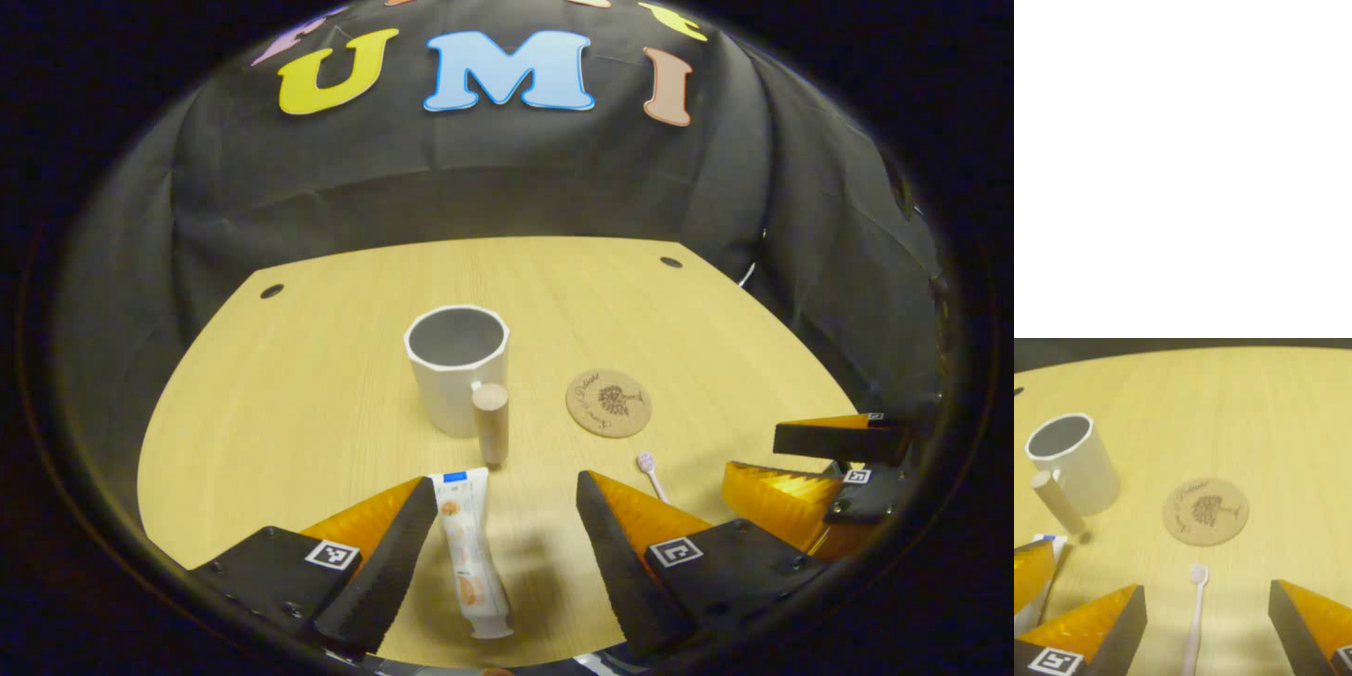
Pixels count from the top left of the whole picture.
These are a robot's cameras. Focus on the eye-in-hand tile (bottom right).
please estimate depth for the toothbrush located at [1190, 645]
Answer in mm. 197
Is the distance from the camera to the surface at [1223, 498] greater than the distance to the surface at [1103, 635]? yes
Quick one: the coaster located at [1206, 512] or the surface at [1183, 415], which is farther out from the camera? surface at [1183, 415]
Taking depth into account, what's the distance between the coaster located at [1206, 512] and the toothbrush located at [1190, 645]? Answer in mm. 136
